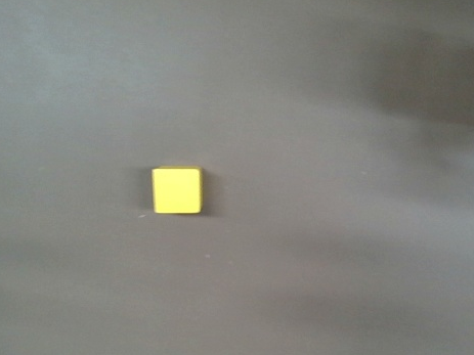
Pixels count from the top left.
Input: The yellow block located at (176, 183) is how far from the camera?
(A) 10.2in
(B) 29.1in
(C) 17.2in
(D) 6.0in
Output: C
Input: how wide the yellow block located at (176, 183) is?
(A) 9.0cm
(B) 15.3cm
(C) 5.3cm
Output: C
